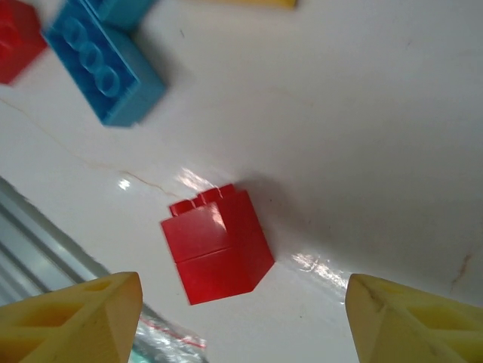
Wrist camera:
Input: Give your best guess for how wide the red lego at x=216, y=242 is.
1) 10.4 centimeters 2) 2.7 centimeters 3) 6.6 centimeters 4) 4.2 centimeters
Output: 4) 4.2 centimeters
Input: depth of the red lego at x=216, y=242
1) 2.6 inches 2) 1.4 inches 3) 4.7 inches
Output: 3) 4.7 inches
